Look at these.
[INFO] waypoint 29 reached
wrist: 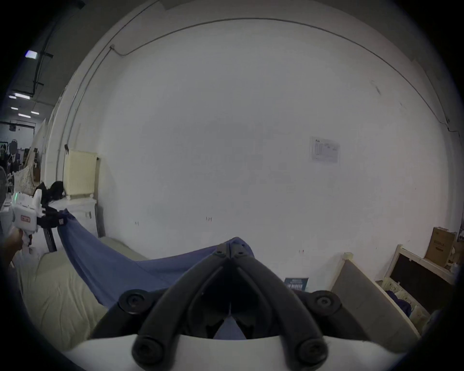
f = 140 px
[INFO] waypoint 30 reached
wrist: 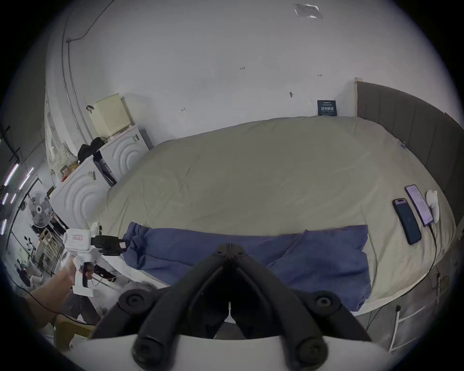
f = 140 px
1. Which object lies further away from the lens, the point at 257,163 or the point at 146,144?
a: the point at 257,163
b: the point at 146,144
b: the point at 146,144
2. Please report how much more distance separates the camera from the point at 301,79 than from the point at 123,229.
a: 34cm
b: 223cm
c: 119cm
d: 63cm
a: 34cm
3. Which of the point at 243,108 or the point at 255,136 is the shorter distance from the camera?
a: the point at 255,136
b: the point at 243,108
a: the point at 255,136
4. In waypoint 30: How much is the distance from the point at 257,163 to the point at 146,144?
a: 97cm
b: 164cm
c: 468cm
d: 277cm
b: 164cm
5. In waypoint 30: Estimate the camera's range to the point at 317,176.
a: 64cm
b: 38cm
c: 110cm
b: 38cm
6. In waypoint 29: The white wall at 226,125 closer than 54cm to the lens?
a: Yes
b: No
b: No
